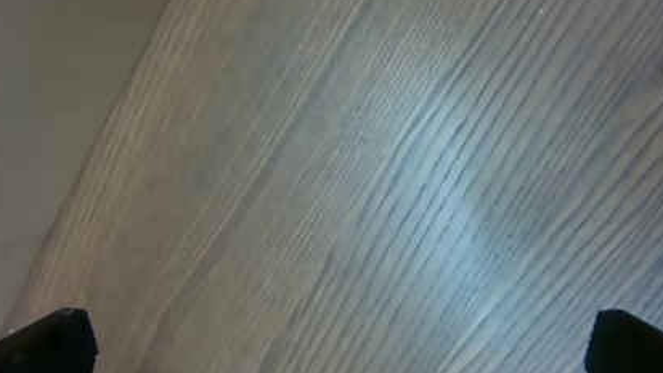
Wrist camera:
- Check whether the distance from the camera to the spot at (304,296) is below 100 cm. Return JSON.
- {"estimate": true}
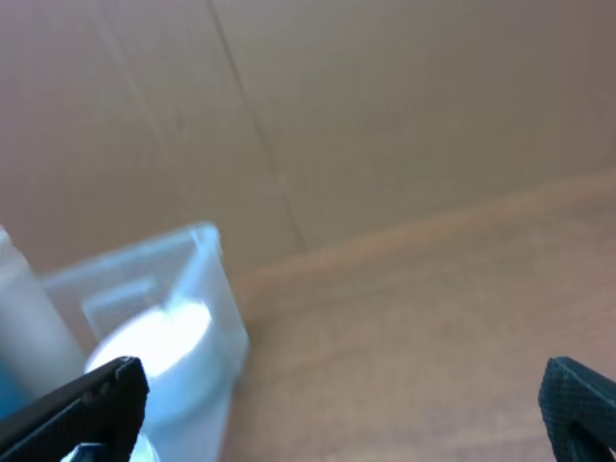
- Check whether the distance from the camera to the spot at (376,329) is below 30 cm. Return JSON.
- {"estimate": false}
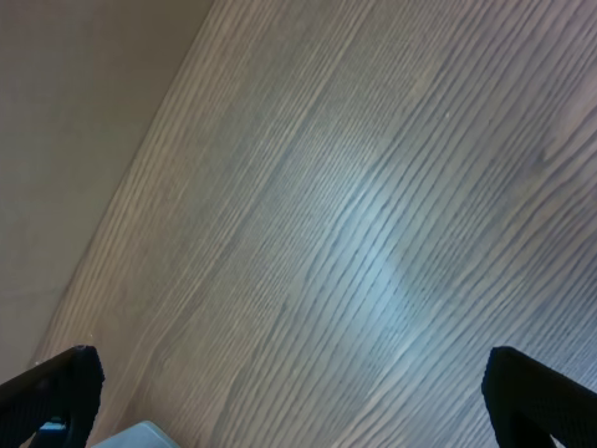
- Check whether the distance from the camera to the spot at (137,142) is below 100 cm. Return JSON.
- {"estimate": true}
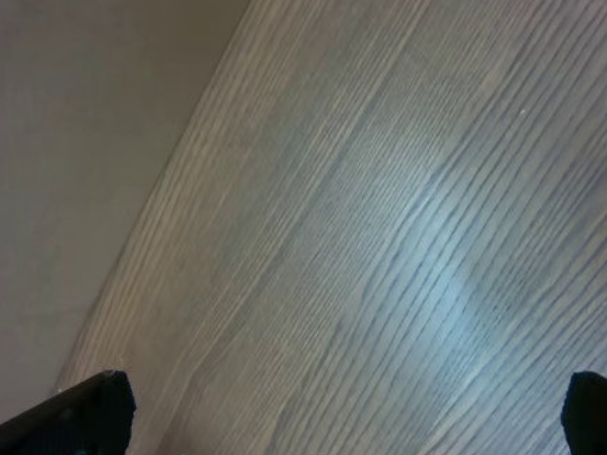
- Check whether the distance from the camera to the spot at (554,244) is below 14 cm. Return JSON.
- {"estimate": false}
